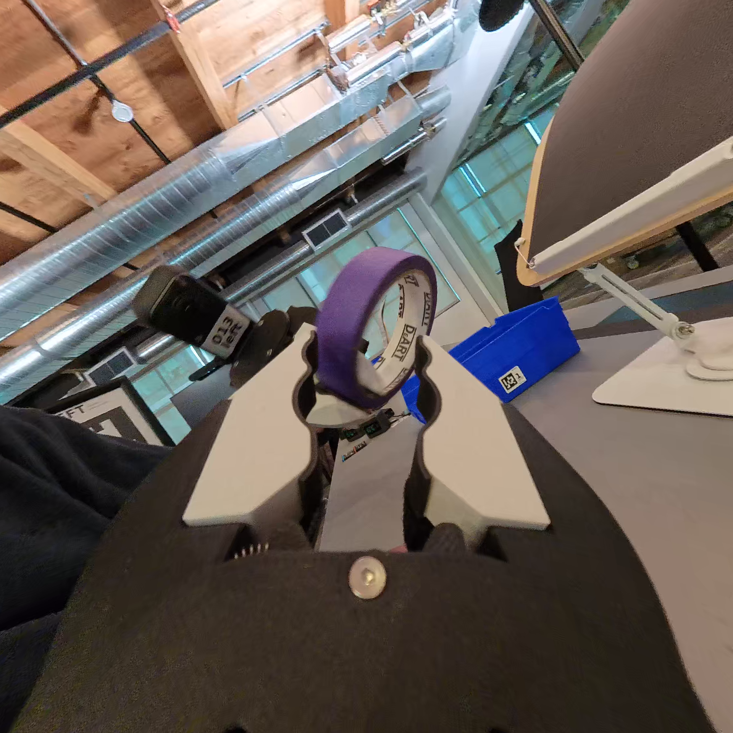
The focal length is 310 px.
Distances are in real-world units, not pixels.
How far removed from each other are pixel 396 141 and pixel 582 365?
161.94 inches

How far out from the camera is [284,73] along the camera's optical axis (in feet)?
9.329

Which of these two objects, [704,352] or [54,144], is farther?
[54,144]

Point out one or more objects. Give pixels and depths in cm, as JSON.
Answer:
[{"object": "roll", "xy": [345, 301], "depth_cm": 15.2}, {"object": "dark sleeve", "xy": [59, 496], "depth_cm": 28.7}, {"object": "grey table", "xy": [634, 515], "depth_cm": 21.4}, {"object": "blue bin", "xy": [515, 349], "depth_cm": 50.6}]

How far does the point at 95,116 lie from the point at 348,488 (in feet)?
10.779

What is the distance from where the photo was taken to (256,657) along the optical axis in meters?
0.041

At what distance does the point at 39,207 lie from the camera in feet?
8.401

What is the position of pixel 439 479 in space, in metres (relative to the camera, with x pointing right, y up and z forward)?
(0.017, -0.026, 0.070)

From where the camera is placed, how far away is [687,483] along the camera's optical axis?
8.31 inches

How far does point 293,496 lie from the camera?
2.70 inches

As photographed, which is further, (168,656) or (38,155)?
(38,155)

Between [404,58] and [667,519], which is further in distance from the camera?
[404,58]

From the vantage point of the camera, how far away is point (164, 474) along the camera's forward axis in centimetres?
7.0

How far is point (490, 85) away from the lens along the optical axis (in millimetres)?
3080

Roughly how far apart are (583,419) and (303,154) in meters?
4.075

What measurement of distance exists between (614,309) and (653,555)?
0.566 meters

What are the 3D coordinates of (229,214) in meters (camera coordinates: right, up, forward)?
(-1.434, 1.590, 3.222)

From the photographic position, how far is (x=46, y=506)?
27.5 cm
